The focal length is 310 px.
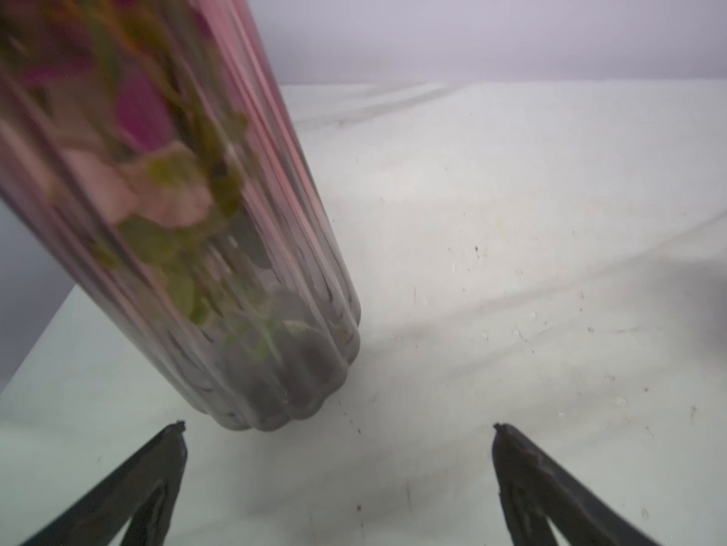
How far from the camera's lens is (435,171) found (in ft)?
0.895

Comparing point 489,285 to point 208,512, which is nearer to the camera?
point 208,512

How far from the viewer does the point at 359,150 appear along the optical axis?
29.4 cm

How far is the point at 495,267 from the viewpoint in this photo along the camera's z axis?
21.6 cm

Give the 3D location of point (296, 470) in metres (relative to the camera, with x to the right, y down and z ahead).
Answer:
(-0.035, 0.094, 0.154)

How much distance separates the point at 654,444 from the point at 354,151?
27.5 cm

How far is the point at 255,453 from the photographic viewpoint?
15.9 cm

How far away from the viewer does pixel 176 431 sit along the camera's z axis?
0.085 meters

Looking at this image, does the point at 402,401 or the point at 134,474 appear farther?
the point at 402,401

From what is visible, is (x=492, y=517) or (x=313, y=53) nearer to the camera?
(x=492, y=517)

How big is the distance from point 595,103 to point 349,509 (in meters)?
0.391

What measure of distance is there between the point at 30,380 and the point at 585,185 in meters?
0.418

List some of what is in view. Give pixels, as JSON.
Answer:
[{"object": "ribbed pink glass vase", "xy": [243, 284]}]

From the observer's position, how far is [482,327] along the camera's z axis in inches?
7.60

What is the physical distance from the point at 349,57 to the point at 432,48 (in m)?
0.095

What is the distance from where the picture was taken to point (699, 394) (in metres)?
0.170

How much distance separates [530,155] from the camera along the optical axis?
278 millimetres

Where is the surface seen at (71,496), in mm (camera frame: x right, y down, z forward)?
(-153, 109, 150)
